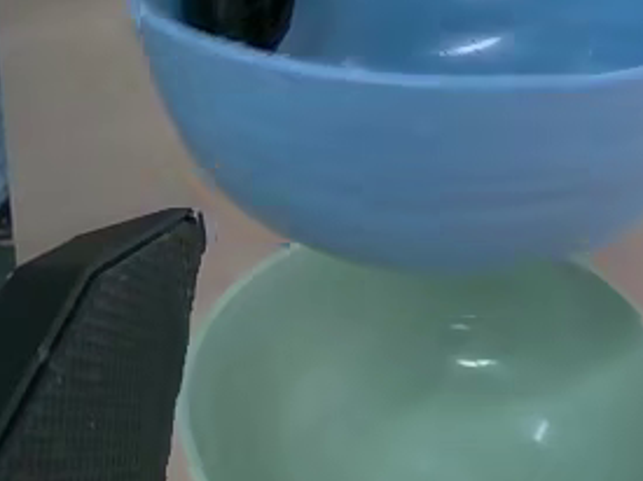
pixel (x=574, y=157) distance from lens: 165 mm
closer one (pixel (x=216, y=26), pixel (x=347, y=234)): pixel (x=347, y=234)
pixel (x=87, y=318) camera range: 75 mm
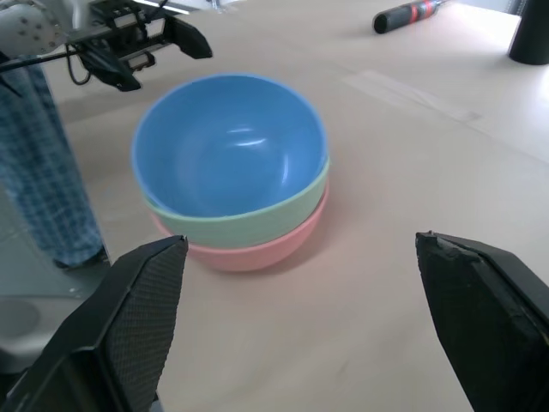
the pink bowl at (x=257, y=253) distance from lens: 221 mm
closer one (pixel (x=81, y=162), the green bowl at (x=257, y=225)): the green bowl at (x=257, y=225)
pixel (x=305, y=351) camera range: 209 mm
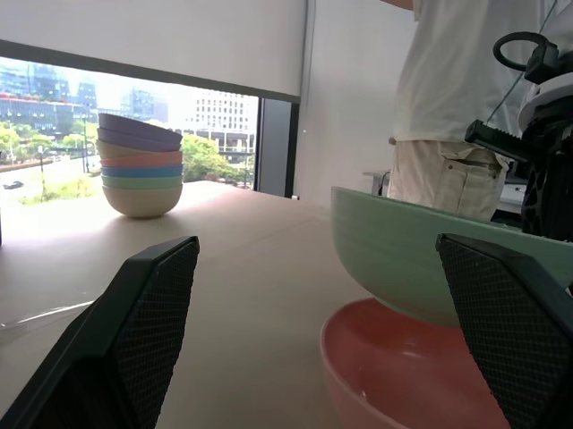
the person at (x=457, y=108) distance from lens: 910 mm
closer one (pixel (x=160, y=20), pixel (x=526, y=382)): pixel (x=526, y=382)
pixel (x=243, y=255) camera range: 469 mm
